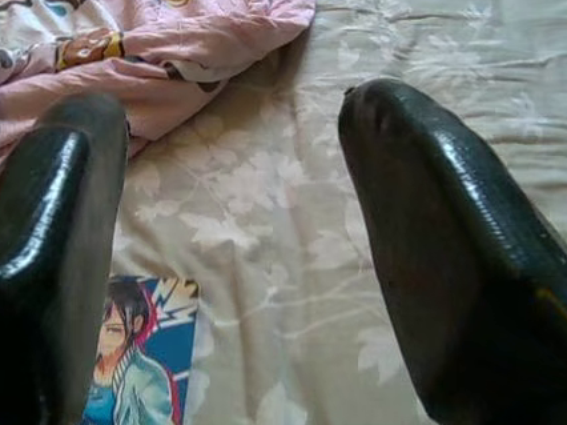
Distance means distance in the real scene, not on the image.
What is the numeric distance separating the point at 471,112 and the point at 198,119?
26.7 cm

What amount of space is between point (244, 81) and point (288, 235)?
0.187 meters

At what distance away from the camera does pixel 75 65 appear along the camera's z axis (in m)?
0.465

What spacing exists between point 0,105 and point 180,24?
0.552ft

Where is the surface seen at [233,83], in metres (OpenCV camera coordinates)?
(-0.051, -0.129, 0.524)

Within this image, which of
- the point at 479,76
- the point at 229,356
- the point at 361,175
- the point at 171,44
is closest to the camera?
the point at 361,175

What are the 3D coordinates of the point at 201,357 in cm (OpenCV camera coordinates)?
(-5.4, 9.3, 34.9)

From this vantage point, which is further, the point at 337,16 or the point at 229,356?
the point at 337,16

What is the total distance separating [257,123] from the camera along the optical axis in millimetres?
496

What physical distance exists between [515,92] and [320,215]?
27.3cm

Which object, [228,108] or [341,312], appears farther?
[228,108]

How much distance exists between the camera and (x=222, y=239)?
410 millimetres

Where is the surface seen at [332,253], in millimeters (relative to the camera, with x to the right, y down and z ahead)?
(35, 31, 415)

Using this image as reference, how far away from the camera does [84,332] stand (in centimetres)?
7.2

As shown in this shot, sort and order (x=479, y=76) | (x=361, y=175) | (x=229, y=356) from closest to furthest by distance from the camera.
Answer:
(x=361, y=175)
(x=229, y=356)
(x=479, y=76)

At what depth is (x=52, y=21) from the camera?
0.528 meters

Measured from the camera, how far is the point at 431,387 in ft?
0.255

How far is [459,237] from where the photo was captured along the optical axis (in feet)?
0.212

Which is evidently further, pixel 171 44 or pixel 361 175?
pixel 171 44

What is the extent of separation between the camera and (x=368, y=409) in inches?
13.60

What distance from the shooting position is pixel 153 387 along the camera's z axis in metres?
0.328

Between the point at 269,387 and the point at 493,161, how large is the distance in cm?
30.1

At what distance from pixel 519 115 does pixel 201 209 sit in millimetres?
331
